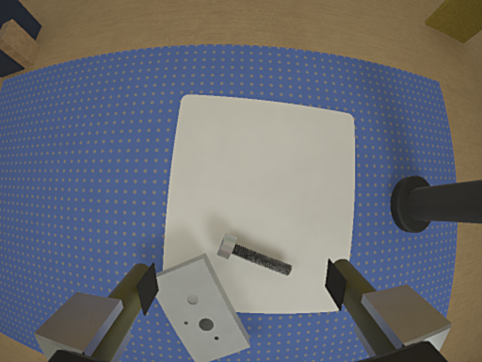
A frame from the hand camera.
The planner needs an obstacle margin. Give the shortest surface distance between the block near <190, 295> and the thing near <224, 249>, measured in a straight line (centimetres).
1.5

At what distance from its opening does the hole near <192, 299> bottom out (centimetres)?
0.4

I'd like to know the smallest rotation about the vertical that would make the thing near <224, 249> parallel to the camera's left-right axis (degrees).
23

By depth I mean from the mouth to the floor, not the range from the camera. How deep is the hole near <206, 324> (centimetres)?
1.7

